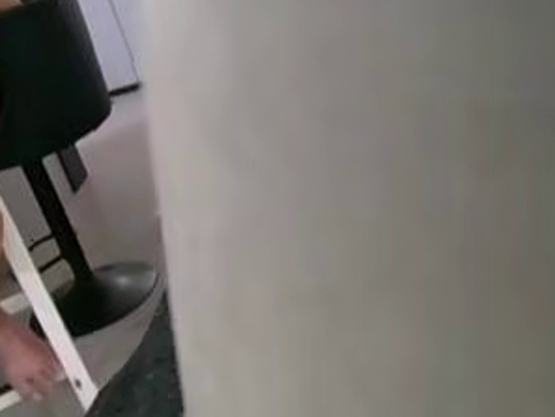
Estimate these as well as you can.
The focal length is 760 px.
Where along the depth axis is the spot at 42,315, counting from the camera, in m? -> The camera is 1.286 m from the spot at 42,315.
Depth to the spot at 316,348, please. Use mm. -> Looks like 58 mm.
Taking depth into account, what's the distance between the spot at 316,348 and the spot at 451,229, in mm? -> Somewhere around 15 mm.
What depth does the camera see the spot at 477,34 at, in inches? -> 1.8 in.
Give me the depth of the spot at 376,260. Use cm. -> Roughly 5.3 cm.
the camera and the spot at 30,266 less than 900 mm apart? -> no
